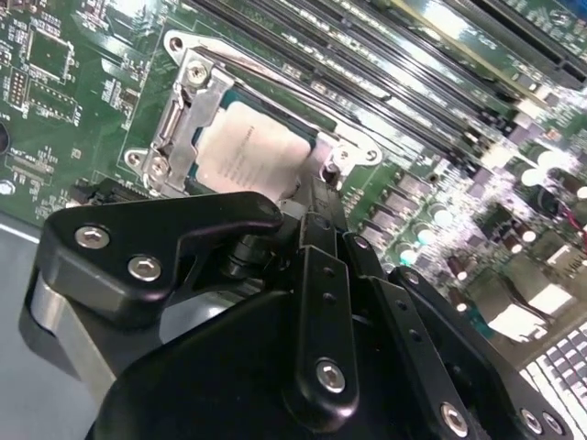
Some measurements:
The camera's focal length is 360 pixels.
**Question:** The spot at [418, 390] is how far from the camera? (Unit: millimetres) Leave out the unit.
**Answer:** 69

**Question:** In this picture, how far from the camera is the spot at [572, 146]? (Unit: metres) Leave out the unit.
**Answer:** 0.162

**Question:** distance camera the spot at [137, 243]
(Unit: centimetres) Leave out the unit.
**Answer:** 7.6

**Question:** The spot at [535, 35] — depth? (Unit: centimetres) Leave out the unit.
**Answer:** 13.4

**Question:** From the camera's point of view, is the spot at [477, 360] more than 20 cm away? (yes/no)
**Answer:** no

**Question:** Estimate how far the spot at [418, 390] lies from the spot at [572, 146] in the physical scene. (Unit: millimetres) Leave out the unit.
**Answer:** 153

